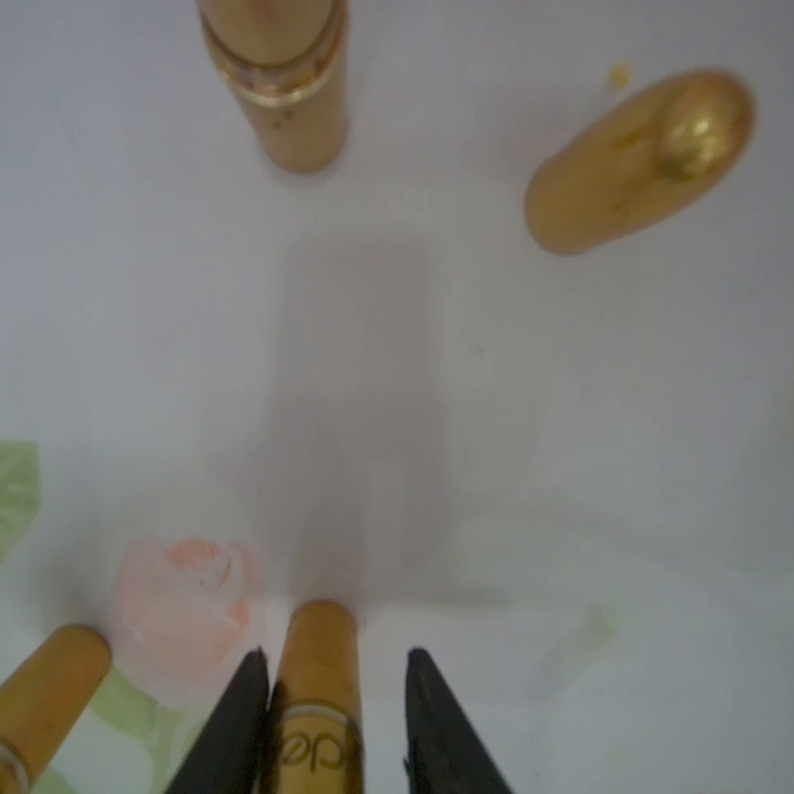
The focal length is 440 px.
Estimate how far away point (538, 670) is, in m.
0.114
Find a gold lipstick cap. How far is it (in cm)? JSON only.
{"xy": [653, 155], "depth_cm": 6.1}
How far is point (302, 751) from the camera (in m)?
0.071
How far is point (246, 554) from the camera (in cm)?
11.2
